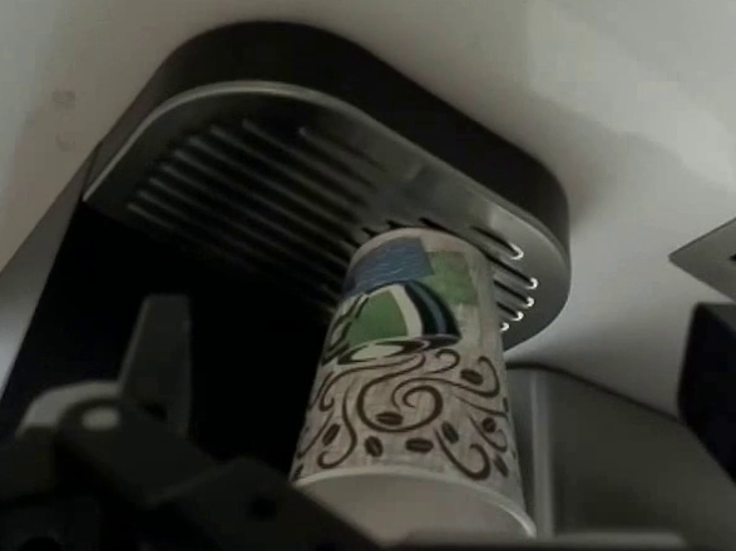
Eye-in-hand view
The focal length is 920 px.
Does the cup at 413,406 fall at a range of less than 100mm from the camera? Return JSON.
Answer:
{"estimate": false}
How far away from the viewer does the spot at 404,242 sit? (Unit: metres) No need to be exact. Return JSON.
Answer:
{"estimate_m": 0.37}
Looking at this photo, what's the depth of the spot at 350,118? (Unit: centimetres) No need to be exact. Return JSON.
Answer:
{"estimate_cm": 33}
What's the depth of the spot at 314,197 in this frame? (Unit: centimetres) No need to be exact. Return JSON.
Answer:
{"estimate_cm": 36}
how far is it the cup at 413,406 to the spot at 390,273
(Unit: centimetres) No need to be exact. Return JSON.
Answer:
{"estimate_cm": 7}
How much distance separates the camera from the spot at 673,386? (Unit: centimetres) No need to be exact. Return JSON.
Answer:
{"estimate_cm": 52}
